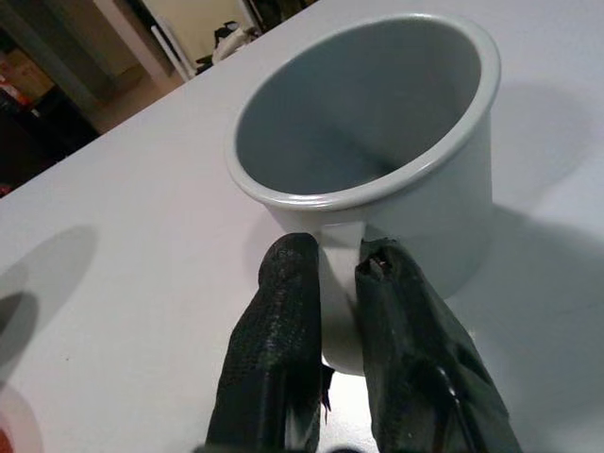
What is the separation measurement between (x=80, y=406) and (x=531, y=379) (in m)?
0.22

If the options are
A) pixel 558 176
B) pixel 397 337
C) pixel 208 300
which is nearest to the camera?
pixel 397 337

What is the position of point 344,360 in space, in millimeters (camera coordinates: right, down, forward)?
(10, 31, 92)

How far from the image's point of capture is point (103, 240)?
1.111 feet

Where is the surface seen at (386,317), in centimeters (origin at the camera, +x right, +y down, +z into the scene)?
(1.4, 1.5, 6.7)

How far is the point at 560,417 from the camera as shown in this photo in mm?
117

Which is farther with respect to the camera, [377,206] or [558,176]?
[558,176]

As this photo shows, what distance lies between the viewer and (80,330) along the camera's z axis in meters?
0.26

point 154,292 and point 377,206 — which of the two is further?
point 154,292

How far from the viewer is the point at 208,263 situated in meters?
0.24

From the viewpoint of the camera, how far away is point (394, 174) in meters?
0.09

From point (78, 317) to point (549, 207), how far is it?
0.30 metres

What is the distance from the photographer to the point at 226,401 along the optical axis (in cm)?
5.8

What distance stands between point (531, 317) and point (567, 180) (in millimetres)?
67

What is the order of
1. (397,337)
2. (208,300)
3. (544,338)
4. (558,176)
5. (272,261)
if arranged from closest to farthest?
(397,337)
(272,261)
(544,338)
(558,176)
(208,300)

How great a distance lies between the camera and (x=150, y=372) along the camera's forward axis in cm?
20.7

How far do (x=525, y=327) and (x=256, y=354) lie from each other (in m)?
0.12

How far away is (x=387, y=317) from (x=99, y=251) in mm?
320

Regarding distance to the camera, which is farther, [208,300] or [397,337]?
[208,300]

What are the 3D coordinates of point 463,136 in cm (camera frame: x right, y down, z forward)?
(3.8, -2.2, 9.1)

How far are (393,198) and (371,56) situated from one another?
78 millimetres

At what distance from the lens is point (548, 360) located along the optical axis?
127mm

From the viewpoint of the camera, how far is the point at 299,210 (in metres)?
0.10
